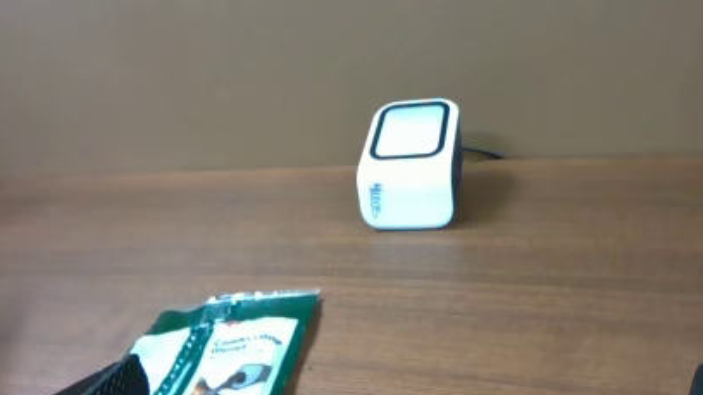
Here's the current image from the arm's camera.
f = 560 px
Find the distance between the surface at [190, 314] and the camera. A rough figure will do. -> 45 cm.
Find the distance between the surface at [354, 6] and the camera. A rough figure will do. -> 60 cm.
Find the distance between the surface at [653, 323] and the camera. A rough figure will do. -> 34 cm.
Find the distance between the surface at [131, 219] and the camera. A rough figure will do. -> 68 cm.
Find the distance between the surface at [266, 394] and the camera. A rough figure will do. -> 35 cm.
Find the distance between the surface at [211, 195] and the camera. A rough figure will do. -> 70 cm.
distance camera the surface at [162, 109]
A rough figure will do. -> 76 cm.
